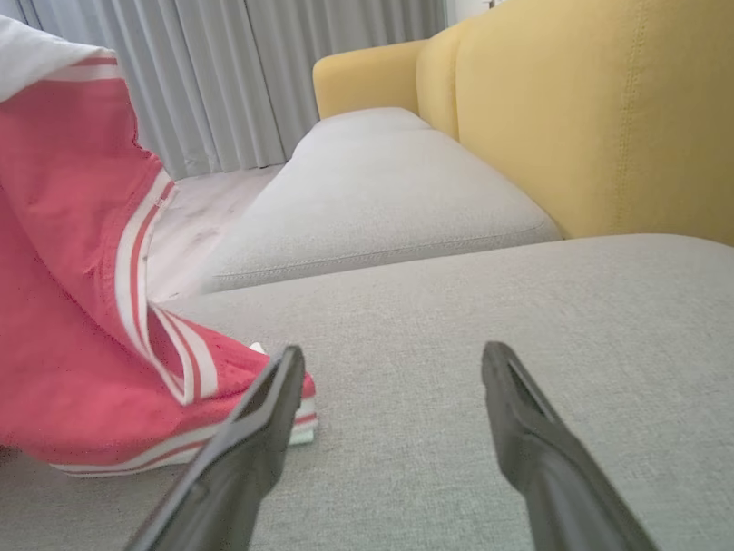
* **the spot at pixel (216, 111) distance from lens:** 147.5 inches
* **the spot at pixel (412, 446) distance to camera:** 9.0 inches
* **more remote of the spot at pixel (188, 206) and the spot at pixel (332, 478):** the spot at pixel (188, 206)
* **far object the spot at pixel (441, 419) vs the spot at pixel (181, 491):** the spot at pixel (441, 419)
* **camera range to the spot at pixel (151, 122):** 147.8 inches
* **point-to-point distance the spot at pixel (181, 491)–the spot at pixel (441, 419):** 7.6 inches
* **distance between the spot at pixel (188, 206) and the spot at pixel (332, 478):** 114.1 inches
